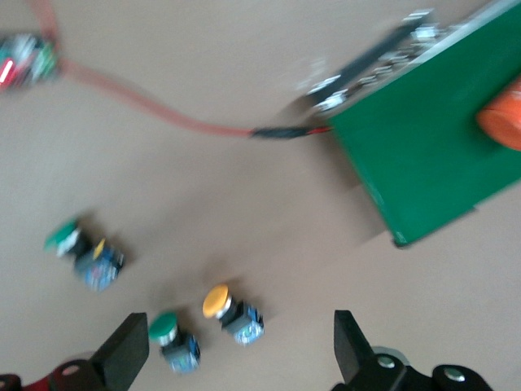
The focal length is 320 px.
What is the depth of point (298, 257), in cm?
38.8
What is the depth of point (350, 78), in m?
0.262
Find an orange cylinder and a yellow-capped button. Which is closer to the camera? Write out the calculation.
Orange cylinder: at (500, 118), depth: about 25.4 cm
Yellow-capped button: at (216, 299), depth: about 37.5 cm
Compare the depths: 25.4 < 37.5
Answer: orange cylinder
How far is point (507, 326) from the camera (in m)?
0.452
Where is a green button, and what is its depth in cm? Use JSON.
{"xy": [165, 322], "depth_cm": 39.0}
